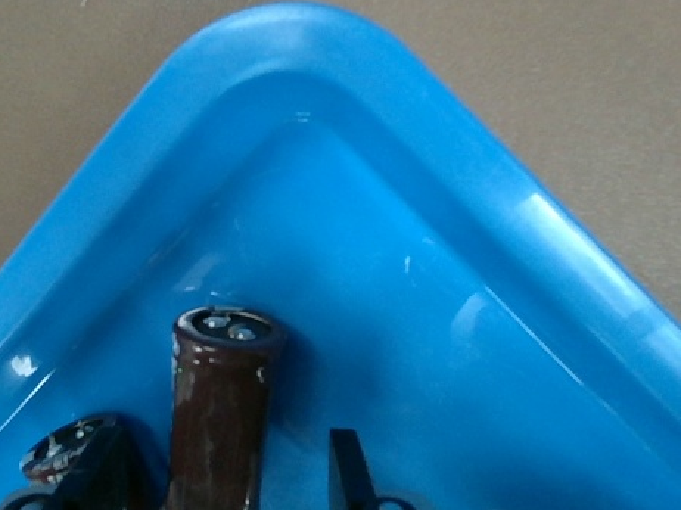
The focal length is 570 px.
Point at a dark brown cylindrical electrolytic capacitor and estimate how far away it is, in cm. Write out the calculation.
Pixel: (229, 348)
Edge pixels: (172, 427), (265, 433)
Span in pixels = √((265 - 172)² + (433 - 427)²) = 93 px
Actual span ≈ 2.3 cm
Depth = focal length · actual span / span in pixels = 570 · 2.3 / 93 = 14.1 cm
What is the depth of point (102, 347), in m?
0.173
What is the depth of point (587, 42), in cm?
13.3
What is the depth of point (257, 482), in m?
0.151
